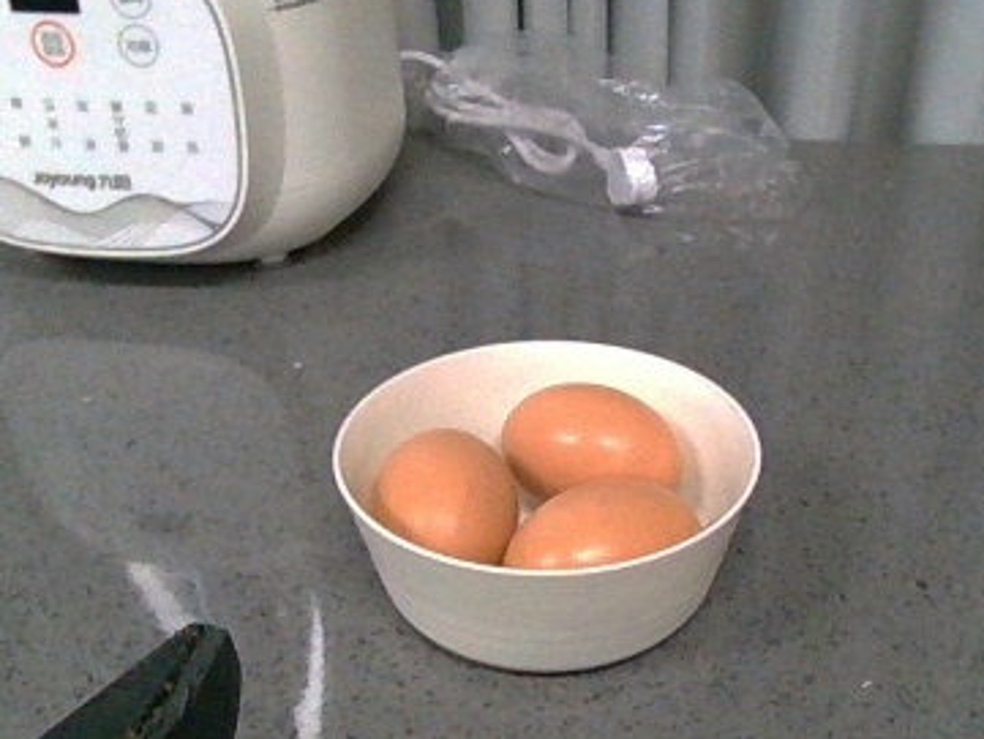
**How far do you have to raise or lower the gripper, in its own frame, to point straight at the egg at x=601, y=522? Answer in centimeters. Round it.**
down: 9cm

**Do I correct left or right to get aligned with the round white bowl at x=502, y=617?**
left

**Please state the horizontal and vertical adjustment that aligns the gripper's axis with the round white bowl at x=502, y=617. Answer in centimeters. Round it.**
left: 2cm, then down: 11cm

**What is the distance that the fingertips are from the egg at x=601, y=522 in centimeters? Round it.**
roughly 18cm

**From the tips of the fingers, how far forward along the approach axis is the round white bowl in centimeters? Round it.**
roughly 13cm

